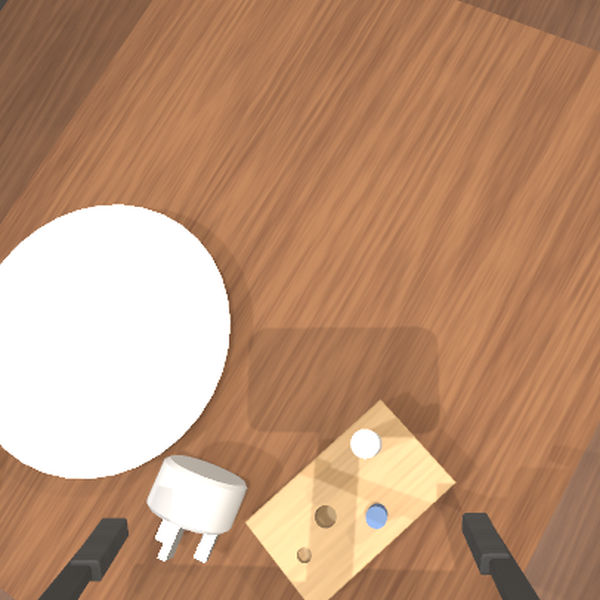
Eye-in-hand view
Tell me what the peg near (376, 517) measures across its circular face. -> 0.9 cm
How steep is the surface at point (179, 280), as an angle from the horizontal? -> 23°
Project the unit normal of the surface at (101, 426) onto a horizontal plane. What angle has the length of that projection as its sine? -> 28°
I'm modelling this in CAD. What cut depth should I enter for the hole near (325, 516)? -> 0.9 cm
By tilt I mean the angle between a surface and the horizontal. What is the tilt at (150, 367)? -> 0°
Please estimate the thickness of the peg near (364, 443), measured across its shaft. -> 1.2 cm
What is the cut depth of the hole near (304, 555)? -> 0.4 cm
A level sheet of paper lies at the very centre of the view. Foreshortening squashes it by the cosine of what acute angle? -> 20°
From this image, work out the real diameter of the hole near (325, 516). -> 1.0 cm
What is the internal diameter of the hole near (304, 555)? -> 0.7 cm
